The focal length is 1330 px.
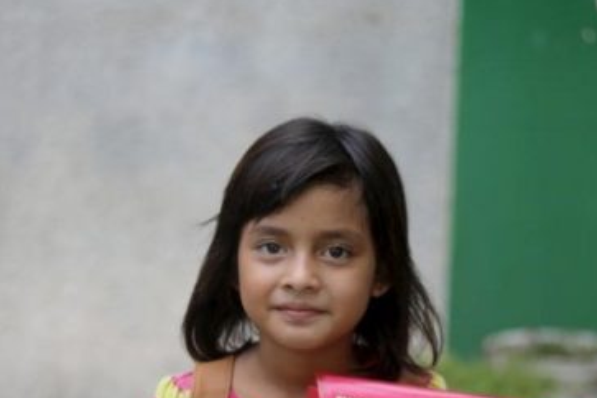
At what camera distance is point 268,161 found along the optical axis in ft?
5.90

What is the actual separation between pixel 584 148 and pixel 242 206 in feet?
11.4

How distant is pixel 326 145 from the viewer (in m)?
1.79

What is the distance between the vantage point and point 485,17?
4995mm

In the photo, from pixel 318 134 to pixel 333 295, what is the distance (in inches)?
8.7

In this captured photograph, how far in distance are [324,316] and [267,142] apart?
0.84ft

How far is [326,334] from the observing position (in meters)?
1.75

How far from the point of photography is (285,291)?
5.73 ft

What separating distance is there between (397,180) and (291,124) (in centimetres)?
17

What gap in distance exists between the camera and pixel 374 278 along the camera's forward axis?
1.88 metres

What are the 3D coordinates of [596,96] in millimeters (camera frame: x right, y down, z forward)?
(1127, -387, 5086)

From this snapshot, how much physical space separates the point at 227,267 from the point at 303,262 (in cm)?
23

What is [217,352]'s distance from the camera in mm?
1987

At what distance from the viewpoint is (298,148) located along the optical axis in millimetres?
1790

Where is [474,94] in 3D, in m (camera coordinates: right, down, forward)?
(0.66, -0.39, 5.01)

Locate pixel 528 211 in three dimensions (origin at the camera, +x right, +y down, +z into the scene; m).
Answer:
(0.88, 0.05, 5.08)

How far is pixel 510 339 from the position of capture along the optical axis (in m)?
4.91
